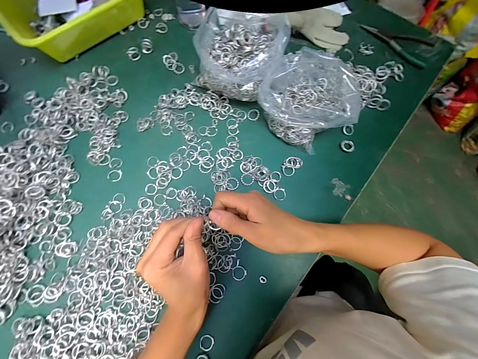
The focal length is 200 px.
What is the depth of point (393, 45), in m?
0.455
